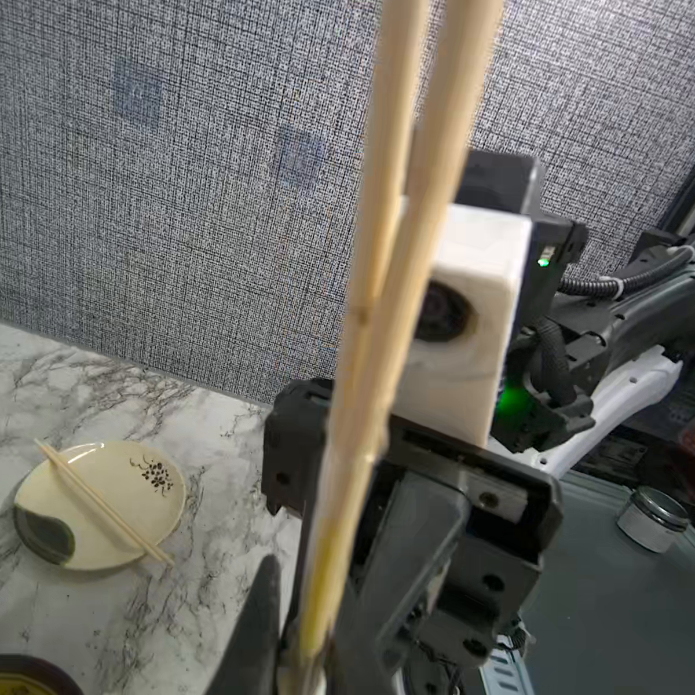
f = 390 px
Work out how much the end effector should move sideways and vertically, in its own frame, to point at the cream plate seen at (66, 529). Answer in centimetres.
19.7 left, 19.1 down
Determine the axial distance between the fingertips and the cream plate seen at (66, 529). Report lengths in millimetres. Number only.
174
